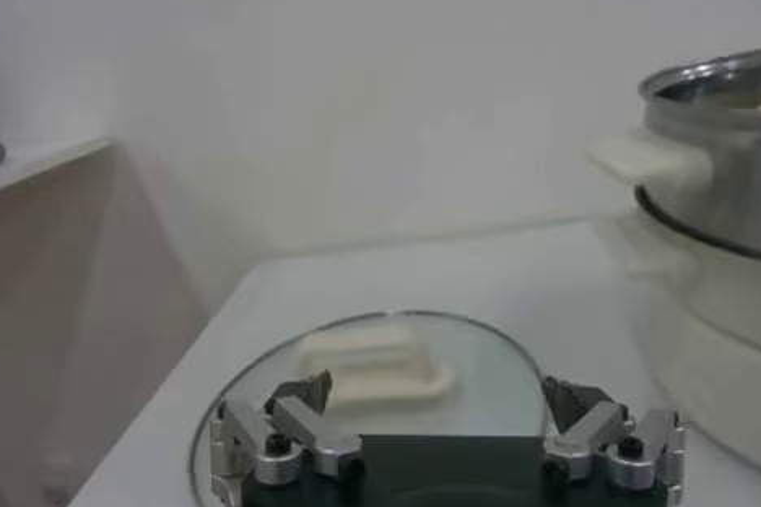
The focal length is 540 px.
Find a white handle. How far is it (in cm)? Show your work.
Position in the image: (641, 160)
Edge pixels: (587, 155), (709, 160)
Span in pixels = sqrt((709 - 587)^2 + (160 - 155)^2) = 122 px
Physical span ≈ 6.9 cm
Depth = focal length * physical span / span in pixels = 540 * 6.9 / 122 = 30.5 cm
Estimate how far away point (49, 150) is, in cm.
65.2
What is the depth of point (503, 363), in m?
0.462
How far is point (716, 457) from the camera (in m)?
0.340
